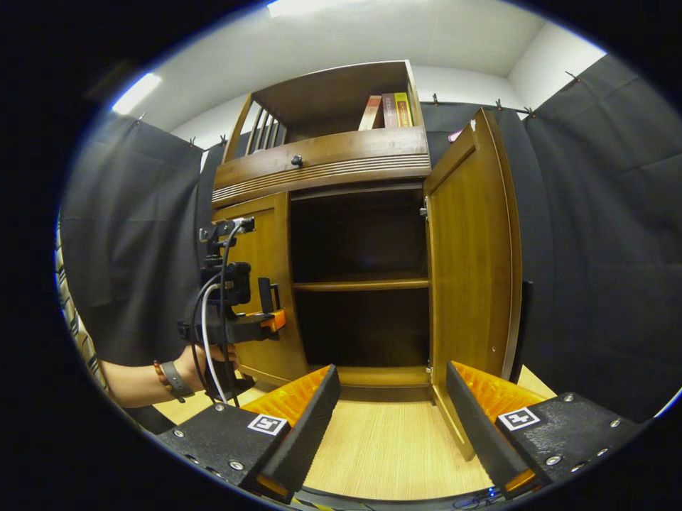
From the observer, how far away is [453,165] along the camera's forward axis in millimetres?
238

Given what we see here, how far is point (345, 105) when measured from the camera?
2.557 feet

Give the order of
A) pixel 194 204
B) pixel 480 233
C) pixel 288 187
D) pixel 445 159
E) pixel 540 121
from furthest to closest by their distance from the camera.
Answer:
pixel 194 204 → pixel 540 121 → pixel 288 187 → pixel 445 159 → pixel 480 233

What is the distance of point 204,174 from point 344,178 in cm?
138.7

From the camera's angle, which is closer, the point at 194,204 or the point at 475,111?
the point at 475,111

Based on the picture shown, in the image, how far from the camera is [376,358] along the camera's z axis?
2.059ft

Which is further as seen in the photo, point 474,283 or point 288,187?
point 288,187

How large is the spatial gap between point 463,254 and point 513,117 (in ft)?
4.15

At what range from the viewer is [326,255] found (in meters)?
0.90

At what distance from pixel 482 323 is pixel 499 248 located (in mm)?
96

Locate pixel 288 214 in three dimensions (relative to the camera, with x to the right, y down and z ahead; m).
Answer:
(-0.117, -0.100, 0.479)

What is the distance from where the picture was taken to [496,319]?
160 mm

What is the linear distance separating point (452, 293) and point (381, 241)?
0.56m

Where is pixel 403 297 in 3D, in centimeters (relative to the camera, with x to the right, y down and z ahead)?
(23.4, 17.9, 81.7)

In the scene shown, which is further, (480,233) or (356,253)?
(356,253)

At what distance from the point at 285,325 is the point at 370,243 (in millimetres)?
500

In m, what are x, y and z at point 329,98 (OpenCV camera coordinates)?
(-0.091, -0.736, 0.729)

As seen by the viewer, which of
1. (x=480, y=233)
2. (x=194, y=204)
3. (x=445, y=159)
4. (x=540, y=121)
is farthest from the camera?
(x=194, y=204)

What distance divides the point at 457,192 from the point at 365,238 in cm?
61.5

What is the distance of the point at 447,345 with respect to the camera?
0.31 metres

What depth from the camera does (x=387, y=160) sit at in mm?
438

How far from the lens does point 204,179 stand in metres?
1.30

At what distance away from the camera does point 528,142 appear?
0.72 meters
